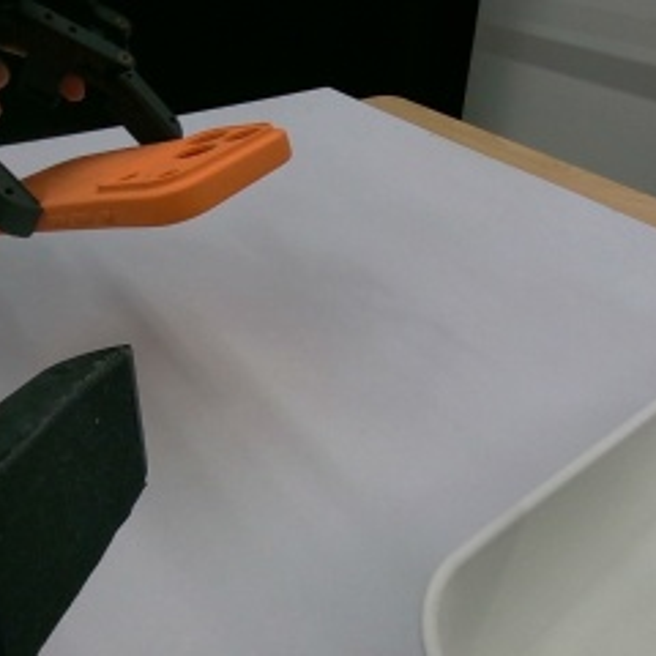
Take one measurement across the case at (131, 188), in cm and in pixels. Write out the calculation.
Actual size ≈ 9.2 cm
Edge pixels: (41, 208), (287, 156)
Size in pixels = √((287 - 41)² + (208 - 156)²) = 251 px
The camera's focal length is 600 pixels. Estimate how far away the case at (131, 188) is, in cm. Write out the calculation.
Depth = focal length · actual size / size in pixels = 600 · 9.2 / 251 = 22.0 cm
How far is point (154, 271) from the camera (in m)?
0.381
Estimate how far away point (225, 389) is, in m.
0.296
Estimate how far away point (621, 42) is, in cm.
139.8
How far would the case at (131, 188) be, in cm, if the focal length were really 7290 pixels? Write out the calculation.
Depth = focal length · actual size / size in pixels = 7290 · 9.2 / 251 = 267.2 cm
